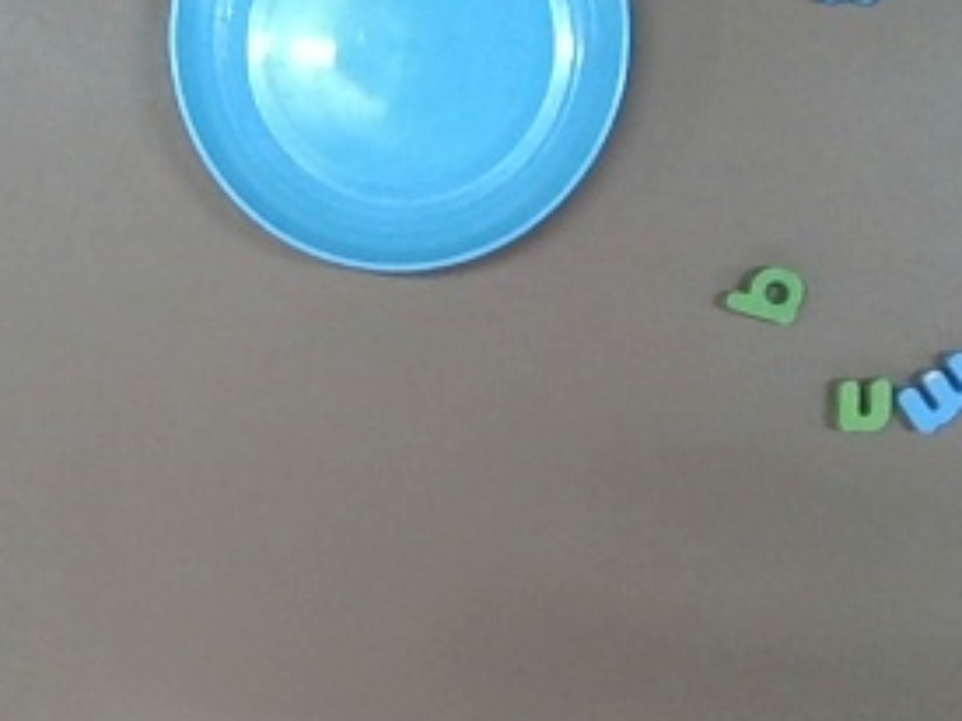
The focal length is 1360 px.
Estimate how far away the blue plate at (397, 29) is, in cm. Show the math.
True size: about 19.9 cm
Edges: (173, 35), (627, 35)
Apparent size = 627 - 173 = 454 px
Depth = focal length * true size / apparent size = 1360 * 19.9 / 454 = 59.6 cm
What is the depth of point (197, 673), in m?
0.663
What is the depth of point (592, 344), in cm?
63.1
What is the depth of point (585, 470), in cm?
64.1
